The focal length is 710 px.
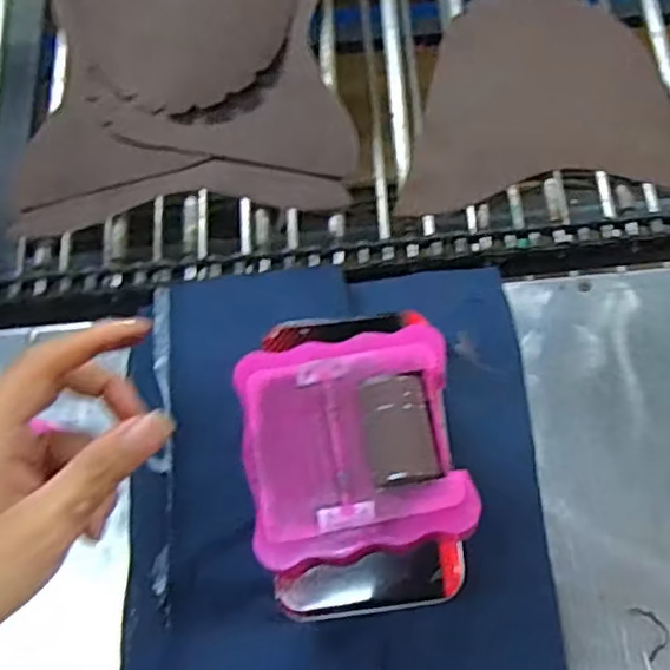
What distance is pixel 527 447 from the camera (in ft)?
1.516

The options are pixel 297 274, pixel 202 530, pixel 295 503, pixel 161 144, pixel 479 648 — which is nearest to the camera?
pixel 295 503

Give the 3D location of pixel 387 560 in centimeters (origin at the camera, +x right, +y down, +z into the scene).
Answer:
(2.9, 11.7, 36.5)

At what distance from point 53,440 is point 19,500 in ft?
0.162

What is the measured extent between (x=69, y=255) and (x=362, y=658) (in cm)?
37.1

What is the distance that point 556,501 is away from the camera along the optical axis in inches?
17.66

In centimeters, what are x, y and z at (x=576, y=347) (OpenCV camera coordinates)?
(17.2, 0.9, 48.4)

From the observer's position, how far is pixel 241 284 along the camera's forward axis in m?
0.526

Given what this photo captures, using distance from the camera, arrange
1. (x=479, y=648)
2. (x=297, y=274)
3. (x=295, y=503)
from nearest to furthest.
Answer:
(x=295, y=503), (x=479, y=648), (x=297, y=274)

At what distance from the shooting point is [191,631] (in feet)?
1.456

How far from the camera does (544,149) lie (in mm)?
558

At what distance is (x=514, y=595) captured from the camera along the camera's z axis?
428mm

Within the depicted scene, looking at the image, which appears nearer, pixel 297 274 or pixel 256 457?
pixel 256 457

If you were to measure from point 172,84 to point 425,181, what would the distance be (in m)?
0.229

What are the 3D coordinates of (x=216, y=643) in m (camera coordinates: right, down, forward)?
(-0.069, 0.188, 0.442)

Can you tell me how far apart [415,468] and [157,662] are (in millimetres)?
215

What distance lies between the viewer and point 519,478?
0.453 metres

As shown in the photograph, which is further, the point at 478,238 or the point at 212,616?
the point at 478,238

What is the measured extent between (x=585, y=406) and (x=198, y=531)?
26.7 centimetres

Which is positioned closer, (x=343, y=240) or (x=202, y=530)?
(x=202, y=530)

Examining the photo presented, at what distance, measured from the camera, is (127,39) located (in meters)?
0.641

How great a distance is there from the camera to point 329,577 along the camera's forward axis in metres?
0.364

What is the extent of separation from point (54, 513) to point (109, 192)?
364mm
